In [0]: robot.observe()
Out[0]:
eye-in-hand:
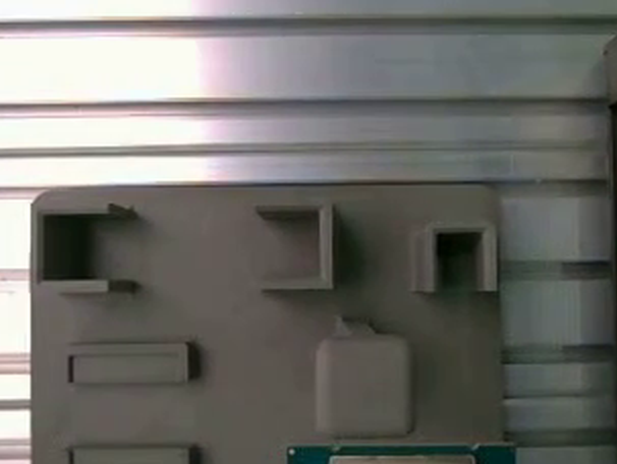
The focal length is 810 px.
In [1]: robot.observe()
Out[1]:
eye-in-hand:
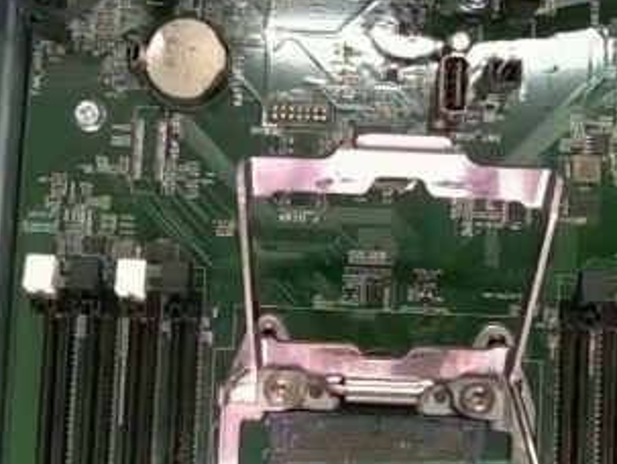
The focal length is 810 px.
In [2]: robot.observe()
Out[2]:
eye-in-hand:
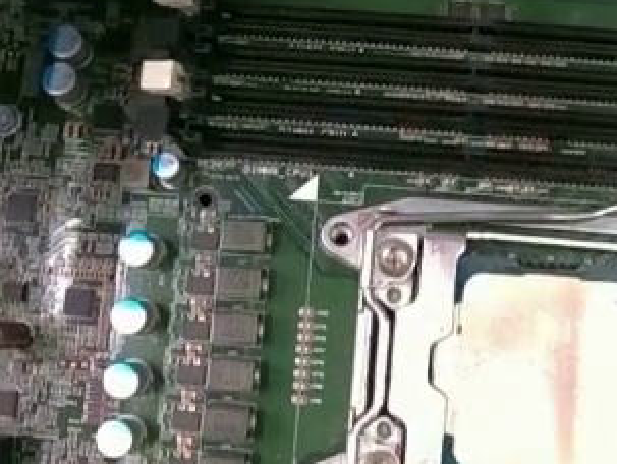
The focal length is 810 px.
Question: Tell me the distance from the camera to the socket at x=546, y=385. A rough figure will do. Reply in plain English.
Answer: The distance from the camera to the socket at x=546, y=385 is 17 centimeters.

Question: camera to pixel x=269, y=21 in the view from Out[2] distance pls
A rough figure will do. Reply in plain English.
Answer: The z-distance from the camera to pixel x=269, y=21 in the view from Out[2] is 19 centimeters.

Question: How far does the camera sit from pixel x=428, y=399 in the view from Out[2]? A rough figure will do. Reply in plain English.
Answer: Pixel x=428, y=399 in the view from Out[2] has a depth from the camera of 17 centimeters.

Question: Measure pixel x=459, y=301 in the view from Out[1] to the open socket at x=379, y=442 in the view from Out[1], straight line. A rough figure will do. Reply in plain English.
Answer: The distance separating pixel x=459, y=301 in the view from Out[1] and the open socket at x=379, y=442 in the view from Out[1] is roughly 4 centimeters.

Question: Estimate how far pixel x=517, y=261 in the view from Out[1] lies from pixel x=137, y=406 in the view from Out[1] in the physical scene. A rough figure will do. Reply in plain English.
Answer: distance from pixel x=137, y=406 in the view from Out[1] to pixel x=517, y=261 in the view from Out[1] is roughly 10 centimeters

